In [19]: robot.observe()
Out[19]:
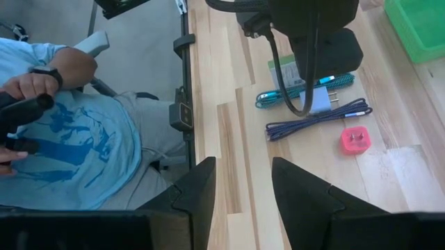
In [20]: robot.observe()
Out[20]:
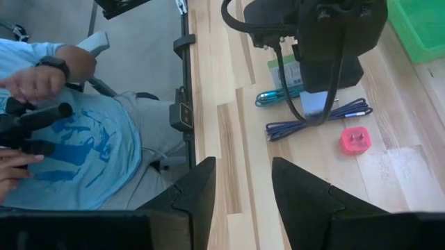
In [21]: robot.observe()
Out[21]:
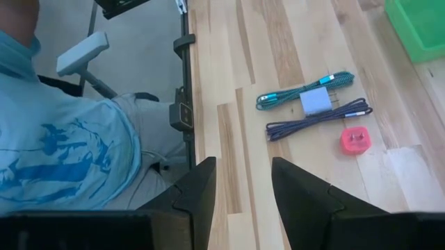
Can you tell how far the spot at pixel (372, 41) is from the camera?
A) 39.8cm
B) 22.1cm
A) 39.8cm
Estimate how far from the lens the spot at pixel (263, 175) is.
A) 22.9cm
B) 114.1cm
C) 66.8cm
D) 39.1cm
D) 39.1cm
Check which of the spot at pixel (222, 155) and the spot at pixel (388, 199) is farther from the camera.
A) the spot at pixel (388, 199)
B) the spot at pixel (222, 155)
B) the spot at pixel (222, 155)
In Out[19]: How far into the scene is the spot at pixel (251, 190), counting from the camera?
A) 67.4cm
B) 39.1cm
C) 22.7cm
B) 39.1cm
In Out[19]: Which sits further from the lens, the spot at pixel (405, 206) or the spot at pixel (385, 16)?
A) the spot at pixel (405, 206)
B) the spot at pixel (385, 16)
B) the spot at pixel (385, 16)
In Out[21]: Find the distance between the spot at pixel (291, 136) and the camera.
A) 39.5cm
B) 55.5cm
A) 39.5cm
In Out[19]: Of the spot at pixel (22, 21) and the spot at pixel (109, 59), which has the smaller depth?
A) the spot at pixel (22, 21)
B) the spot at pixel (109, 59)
B) the spot at pixel (109, 59)
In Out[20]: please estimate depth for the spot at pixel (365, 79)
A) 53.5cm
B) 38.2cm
B) 38.2cm
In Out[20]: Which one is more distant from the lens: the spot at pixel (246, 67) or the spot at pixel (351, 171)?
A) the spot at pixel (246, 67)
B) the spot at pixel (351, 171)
A) the spot at pixel (246, 67)
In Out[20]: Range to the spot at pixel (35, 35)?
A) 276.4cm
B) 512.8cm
A) 276.4cm
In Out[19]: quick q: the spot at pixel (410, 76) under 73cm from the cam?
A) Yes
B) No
A) Yes
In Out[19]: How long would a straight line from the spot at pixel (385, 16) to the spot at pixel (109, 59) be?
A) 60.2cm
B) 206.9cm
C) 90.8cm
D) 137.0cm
B) 206.9cm
